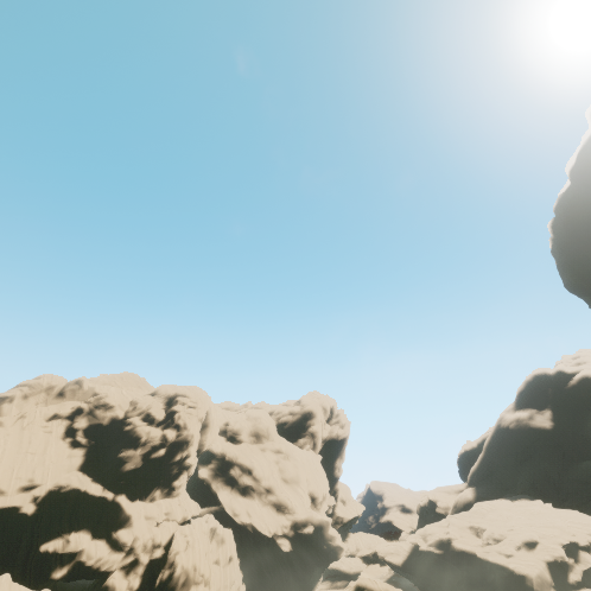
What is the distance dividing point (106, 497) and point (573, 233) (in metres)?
62.6

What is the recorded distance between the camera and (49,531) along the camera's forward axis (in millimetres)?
48652

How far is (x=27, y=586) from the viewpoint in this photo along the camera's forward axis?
44689 mm

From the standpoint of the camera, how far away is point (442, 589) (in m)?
63.3

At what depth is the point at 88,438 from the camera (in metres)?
59.6

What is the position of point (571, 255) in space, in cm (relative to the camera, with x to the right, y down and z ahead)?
(2432, -352, 3268)

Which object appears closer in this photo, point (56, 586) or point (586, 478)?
point (56, 586)

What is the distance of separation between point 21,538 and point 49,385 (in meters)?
24.3

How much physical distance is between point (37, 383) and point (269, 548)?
48086 mm

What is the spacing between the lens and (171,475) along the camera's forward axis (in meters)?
58.9

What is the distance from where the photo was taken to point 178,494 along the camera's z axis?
191ft

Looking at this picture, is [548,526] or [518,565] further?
[548,526]

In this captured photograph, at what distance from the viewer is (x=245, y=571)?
207 feet

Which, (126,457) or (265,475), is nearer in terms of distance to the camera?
(126,457)

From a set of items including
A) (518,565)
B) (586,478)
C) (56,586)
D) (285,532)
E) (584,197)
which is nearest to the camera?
(584,197)

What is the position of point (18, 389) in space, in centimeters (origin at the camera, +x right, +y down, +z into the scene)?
(-4408, 1497, 6215)

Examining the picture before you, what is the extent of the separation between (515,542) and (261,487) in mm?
43909

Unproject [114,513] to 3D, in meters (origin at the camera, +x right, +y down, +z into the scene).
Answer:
(-24.04, 28.95, 51.90)

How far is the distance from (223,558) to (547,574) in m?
45.6

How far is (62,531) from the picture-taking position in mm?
48895

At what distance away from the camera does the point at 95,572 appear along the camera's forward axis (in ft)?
152

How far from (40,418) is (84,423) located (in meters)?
6.16

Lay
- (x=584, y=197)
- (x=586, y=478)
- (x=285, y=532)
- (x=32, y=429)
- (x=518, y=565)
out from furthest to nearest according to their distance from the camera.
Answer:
(x=586, y=478) → (x=285, y=532) → (x=32, y=429) → (x=518, y=565) → (x=584, y=197)
